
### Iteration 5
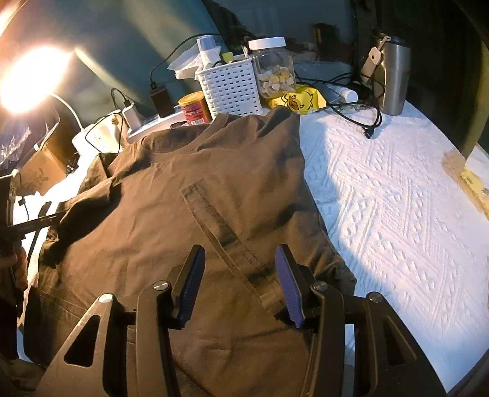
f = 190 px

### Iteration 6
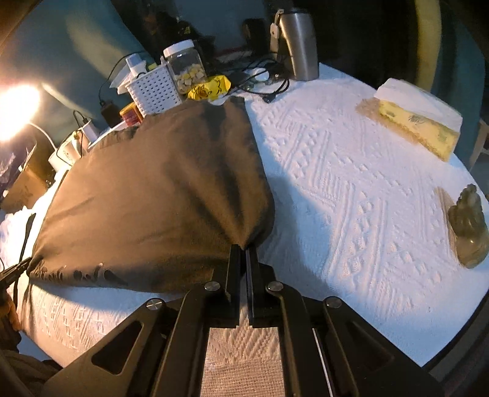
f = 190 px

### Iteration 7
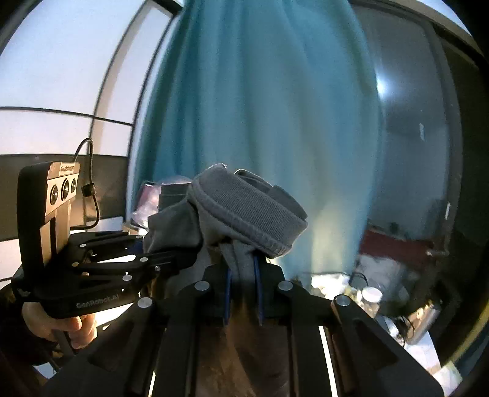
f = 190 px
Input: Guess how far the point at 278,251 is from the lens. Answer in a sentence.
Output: The depth of the point at 278,251 is 9.7 centimetres.
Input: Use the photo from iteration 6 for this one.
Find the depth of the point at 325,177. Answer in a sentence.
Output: In camera coordinates, the point at 325,177 has a depth of 15.8 centimetres.
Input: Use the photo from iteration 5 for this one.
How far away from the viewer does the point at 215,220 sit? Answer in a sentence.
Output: Measured from the camera, the point at 215,220 is 20.0 centimetres away.
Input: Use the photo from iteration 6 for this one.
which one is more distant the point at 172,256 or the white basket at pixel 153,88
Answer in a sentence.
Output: Given the point at 172,256 and the white basket at pixel 153,88, the farther one from the lens is the white basket at pixel 153,88.
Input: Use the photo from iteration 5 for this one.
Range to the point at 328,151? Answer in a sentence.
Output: From where the picture was taken, the point at 328,151 is about 24.1 centimetres away.
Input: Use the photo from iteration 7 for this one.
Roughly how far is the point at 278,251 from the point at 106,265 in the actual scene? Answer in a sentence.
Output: The estimated distance from the point at 106,265 to the point at 278,251 is 11.8 centimetres.
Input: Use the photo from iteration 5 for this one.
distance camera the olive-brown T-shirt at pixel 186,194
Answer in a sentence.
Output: From where the picture was taken, the olive-brown T-shirt at pixel 186,194 is about 23.4 centimetres away.
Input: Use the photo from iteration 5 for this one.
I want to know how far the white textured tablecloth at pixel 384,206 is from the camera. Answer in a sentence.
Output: The white textured tablecloth at pixel 384,206 has a depth from the camera of 17.0 centimetres.
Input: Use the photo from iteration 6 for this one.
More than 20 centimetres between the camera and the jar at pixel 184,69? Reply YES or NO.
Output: YES.
